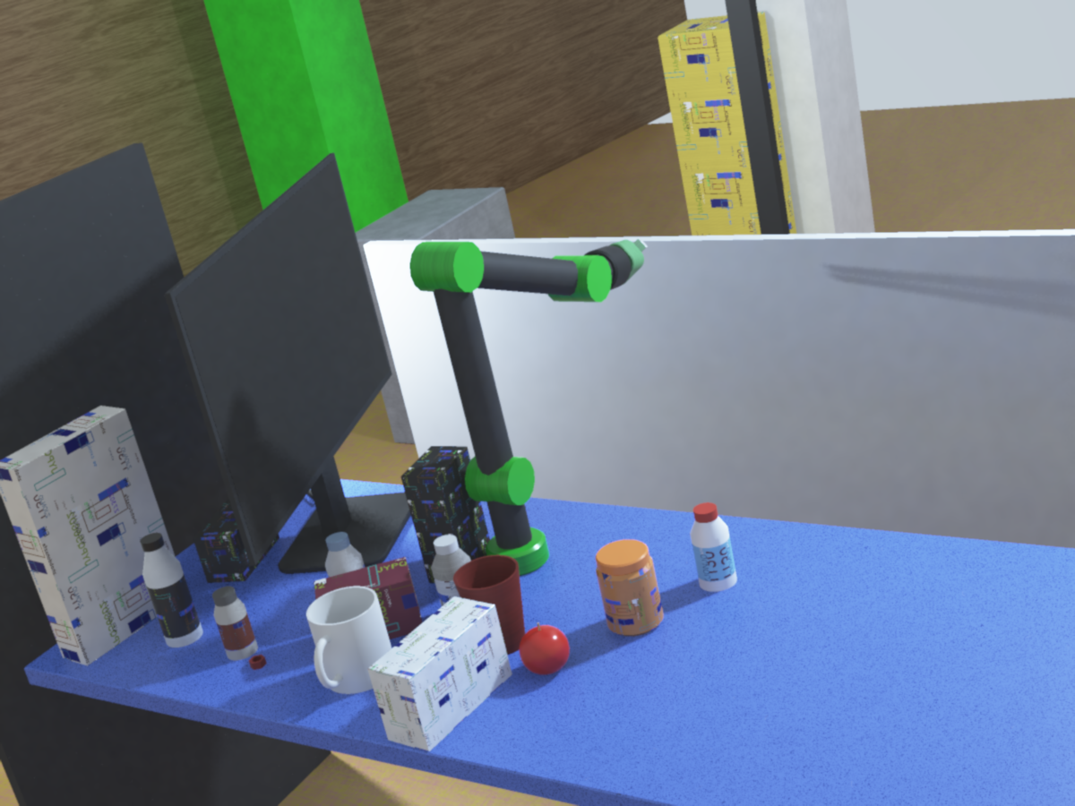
Tell me if the jar would slide into a 0.11 m opening without touching the sides.
yes
At what distance from the camera does the nut appear, in metres? Roughly is fine.
around 2.0 m
Depth reading at the jar, in metres? Roughly is fine.
around 1.9 m
